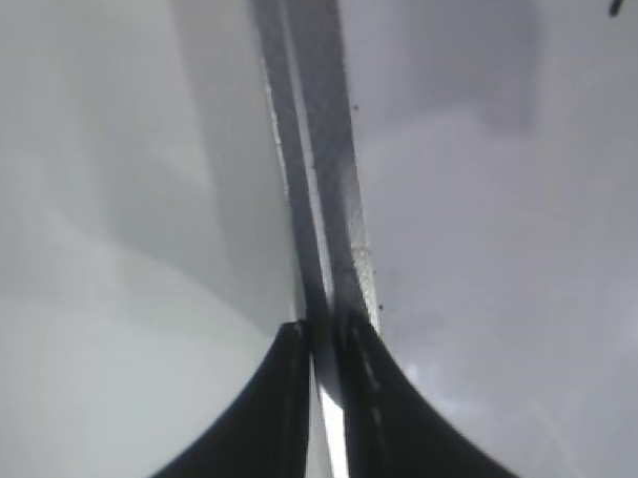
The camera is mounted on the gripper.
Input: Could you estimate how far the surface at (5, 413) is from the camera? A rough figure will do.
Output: 6 in
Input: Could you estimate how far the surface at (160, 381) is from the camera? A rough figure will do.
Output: 6 in
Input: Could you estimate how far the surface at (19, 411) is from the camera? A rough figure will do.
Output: 6 in
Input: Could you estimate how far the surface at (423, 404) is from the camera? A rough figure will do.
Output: 3 in
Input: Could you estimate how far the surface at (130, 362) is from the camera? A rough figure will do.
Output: 6 in
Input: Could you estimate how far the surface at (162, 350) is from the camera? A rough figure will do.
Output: 5 in
